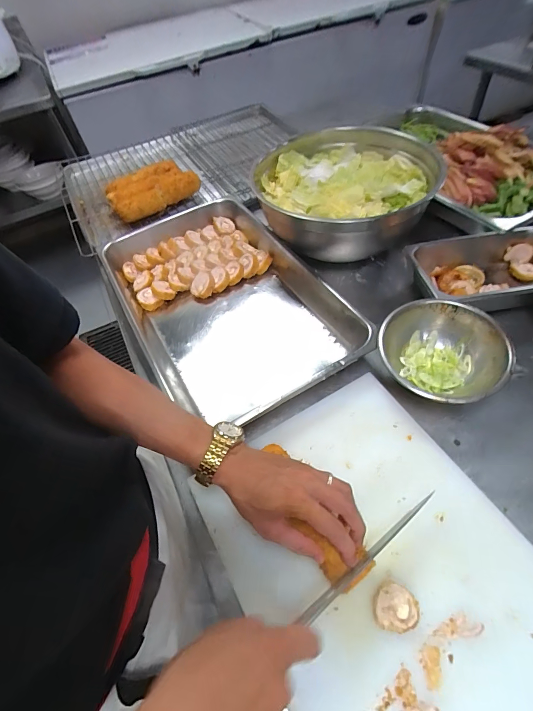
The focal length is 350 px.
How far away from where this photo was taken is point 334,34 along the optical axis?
1.828 meters

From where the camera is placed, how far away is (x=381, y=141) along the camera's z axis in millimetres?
785

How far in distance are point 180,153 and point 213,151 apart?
0.101 meters

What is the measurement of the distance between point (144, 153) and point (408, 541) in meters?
1.267

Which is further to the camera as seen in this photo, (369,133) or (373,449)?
(369,133)

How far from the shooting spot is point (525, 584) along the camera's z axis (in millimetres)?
374

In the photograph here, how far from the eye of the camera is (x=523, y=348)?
0.568m

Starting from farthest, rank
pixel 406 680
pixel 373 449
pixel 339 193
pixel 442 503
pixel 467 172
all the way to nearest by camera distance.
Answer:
1. pixel 467 172
2. pixel 339 193
3. pixel 373 449
4. pixel 442 503
5. pixel 406 680

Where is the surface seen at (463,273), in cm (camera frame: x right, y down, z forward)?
(36.4, -15.2, 65.3)

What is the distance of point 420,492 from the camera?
0.440 m

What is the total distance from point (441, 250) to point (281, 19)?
2.088m

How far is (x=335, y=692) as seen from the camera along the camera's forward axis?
340mm

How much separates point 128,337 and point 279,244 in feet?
1.136

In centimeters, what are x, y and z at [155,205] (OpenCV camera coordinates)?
(-26.2, -35.6, 83.6)

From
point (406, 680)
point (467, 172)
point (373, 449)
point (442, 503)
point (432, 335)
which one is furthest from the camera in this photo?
point (467, 172)

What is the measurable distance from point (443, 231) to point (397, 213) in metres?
0.197

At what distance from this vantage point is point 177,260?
29.99 inches

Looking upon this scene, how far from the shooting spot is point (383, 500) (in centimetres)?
43.8

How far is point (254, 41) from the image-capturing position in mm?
1783

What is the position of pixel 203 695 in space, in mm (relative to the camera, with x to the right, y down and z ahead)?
(-41, 223, 231)

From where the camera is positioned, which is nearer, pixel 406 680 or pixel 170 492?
pixel 406 680

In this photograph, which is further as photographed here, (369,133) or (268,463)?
(369,133)

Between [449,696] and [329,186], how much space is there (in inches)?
30.06
